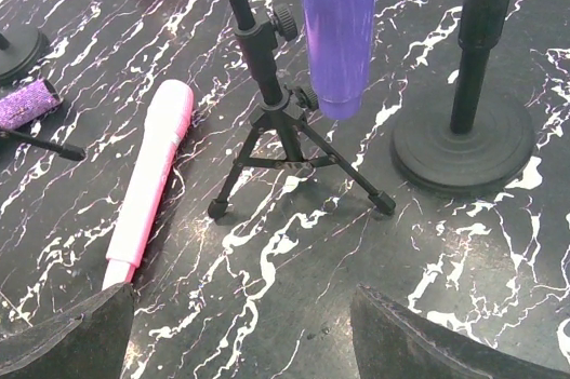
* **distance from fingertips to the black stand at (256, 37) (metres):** 0.176
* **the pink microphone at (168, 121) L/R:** left
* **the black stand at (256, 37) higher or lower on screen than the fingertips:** higher
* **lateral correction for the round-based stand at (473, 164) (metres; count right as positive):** 0.182
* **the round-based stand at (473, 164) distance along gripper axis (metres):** 0.177
